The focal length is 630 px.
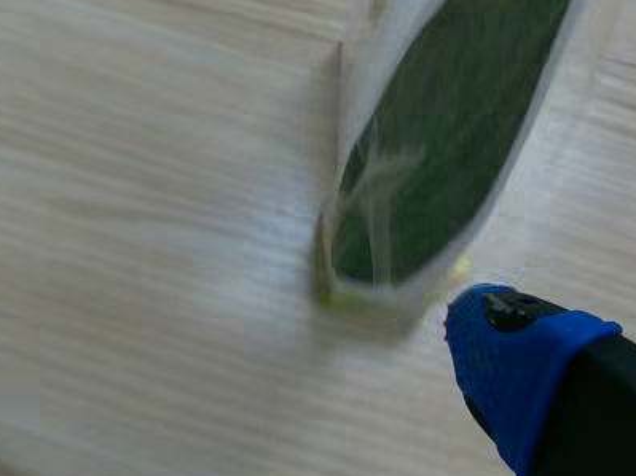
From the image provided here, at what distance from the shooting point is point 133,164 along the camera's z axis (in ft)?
0.70

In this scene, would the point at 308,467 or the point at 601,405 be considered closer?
the point at 601,405

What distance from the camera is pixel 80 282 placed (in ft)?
0.65

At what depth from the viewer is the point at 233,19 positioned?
23.7 cm

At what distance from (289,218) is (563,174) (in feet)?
0.32

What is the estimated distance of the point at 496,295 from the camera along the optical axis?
4.19 inches

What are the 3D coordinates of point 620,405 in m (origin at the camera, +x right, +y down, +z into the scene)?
(0.037, 0.021, 0.079)

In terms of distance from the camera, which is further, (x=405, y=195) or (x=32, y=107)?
(x=32, y=107)

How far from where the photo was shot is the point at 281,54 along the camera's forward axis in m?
0.23

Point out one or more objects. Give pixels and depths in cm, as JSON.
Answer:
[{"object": "green leaf card", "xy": [459, 88], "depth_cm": 11.0}]

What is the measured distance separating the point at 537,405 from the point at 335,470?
109mm

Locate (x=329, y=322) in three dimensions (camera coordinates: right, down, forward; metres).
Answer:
(0.003, 0.027, 0.202)

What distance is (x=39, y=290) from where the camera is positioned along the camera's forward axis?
0.19 m

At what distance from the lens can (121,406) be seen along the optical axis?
18.5 cm

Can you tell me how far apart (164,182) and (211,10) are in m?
0.07

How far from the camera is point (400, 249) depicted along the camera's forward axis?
14.1 centimetres

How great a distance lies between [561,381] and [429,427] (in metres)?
0.11

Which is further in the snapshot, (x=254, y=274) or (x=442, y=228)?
(x=254, y=274)
